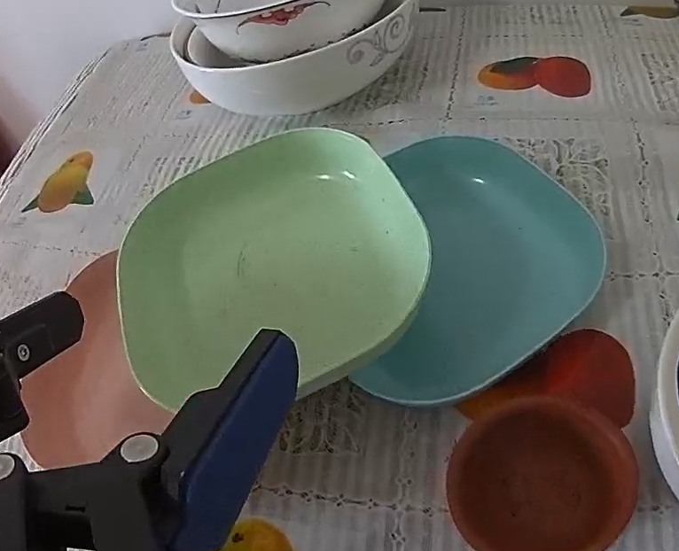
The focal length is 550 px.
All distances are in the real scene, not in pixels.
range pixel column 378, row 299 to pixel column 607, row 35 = 31.5 centimetres
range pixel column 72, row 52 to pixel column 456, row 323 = 59.8 centimetres
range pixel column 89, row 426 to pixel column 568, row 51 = 42.0 centimetres
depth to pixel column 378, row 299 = 23.7 centimetres
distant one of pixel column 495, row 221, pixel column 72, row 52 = Pixel column 72, row 52
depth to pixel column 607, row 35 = 37.4 centimetres
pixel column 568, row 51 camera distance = 37.1 centimetres
